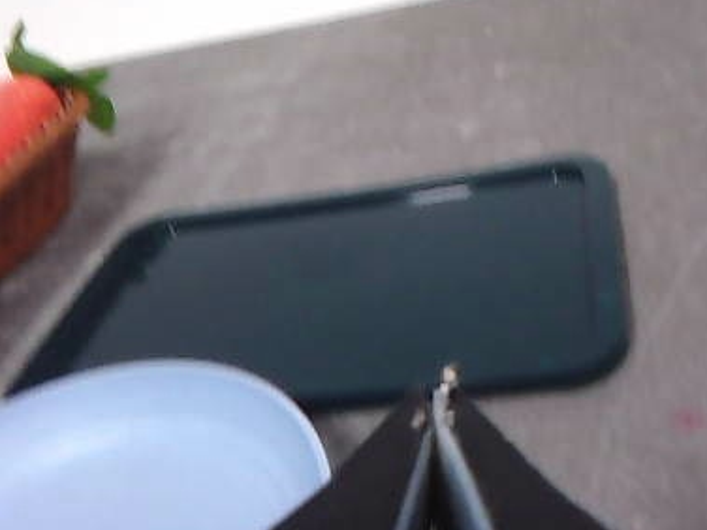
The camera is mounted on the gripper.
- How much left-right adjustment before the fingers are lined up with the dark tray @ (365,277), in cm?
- 3.2 centimetres to the left, approximately.
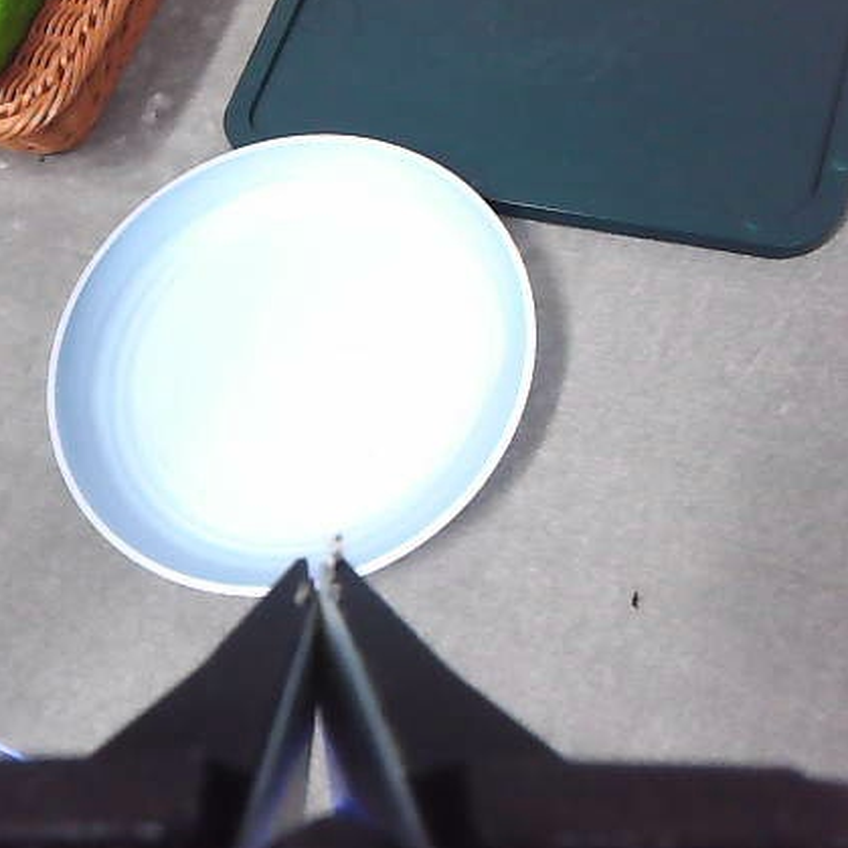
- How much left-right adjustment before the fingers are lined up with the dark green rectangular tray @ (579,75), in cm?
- 11.2 centimetres to the right, approximately.
